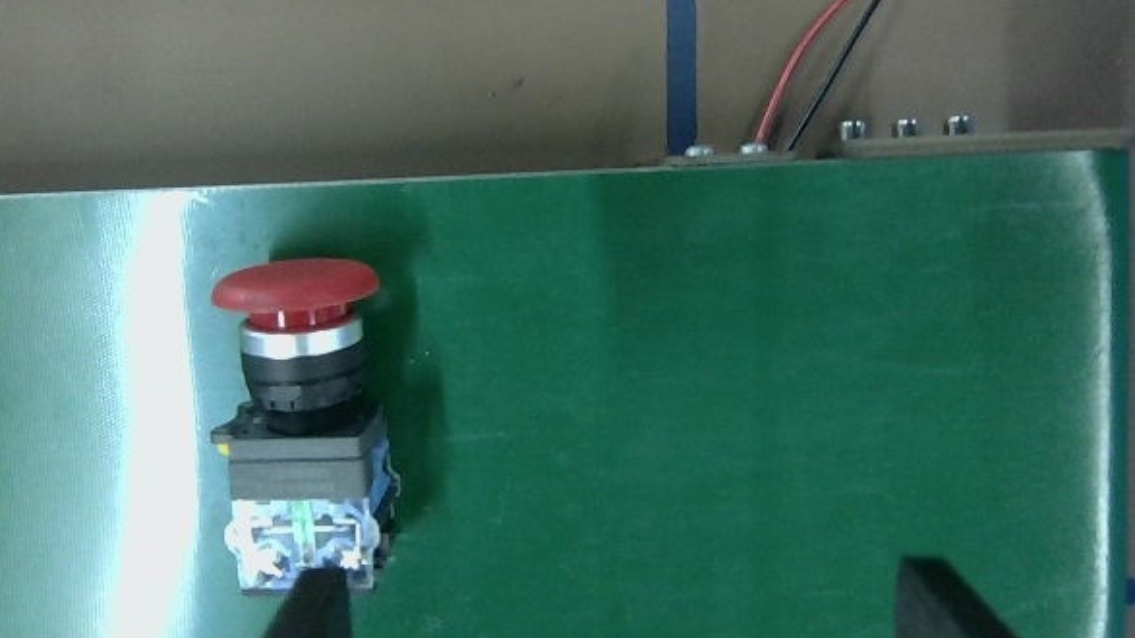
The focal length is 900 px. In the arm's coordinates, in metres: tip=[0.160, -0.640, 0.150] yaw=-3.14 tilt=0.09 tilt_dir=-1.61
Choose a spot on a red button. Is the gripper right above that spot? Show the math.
Red button: pixel (291, 292)
Going straight down, the gripper lands at: (595, 467)
Gap right in the picture: about -0.075 m
Gap up in the picture: about 0.050 m
Picture right, in the arm's axes = (cos(yaw), sin(yaw)) = (cos(-3.14), sin(-3.14)) = (-1.000, -0.002)
Picture up, in the arm's axes = (-sin(yaw), cos(yaw)) = (0.002, -1.000)
Move = gap right * picture right + gap up * picture up = -0.075 * (-1.000, -0.002) + 0.050 * (0.002, -1.000) = (0.075, -0.050) m
Goal = tip + move = (0.160, -0.640) + (0.075, -0.050) = (0.235, -0.690) m
Distance to move = sqrt(0.075^2 + (-0.050)^2) = 0.090 m
Lined up (within 0.02 m)? 0.090 >= 0.02, so no
